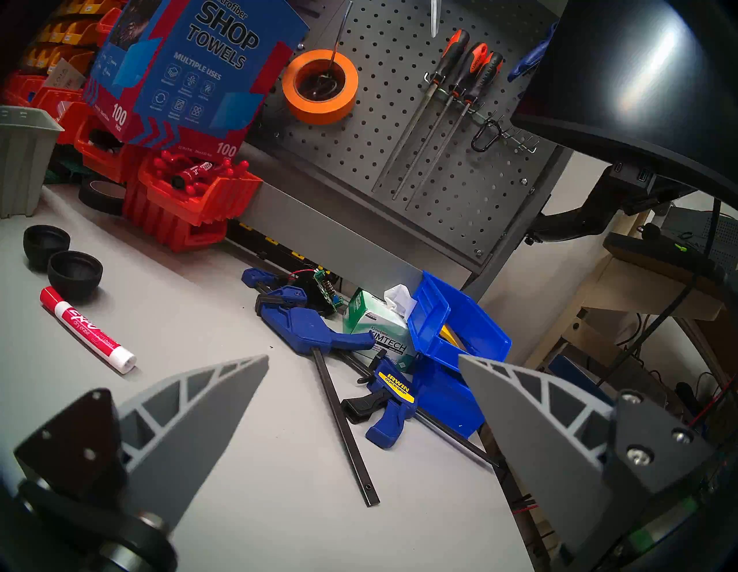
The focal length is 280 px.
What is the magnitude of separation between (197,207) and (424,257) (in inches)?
16.08

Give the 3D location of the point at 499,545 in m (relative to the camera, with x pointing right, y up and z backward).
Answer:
(0.140, -0.271, -0.231)

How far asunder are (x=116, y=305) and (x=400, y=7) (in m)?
0.608

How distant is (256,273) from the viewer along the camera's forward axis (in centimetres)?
47.5

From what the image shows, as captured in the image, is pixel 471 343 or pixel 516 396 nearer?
pixel 516 396

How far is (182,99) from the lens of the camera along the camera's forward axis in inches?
11.08

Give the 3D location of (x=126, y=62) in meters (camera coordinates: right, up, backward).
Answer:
(-0.272, 0.253, -0.236)

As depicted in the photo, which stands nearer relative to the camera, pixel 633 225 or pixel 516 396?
pixel 516 396

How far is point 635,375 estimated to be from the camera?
0.545m

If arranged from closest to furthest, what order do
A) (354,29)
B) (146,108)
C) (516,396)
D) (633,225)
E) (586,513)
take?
(586,513) → (516,396) → (146,108) → (354,29) → (633,225)

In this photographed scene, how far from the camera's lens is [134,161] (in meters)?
0.326

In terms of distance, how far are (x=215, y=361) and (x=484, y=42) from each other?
627 millimetres

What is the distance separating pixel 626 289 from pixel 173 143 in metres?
0.844

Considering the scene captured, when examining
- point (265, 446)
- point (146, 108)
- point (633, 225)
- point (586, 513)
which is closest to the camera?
point (586, 513)

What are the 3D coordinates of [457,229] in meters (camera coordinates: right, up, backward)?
(0.170, 0.099, -0.506)

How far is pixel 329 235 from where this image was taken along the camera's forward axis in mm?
480

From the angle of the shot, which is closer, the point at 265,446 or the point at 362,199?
the point at 265,446

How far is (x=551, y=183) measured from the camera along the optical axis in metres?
0.470

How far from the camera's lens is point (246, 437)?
223 mm

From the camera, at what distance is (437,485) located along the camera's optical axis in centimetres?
27.9

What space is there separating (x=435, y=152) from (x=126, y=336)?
502 mm

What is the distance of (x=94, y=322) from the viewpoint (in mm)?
224

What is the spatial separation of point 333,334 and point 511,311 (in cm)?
50.7
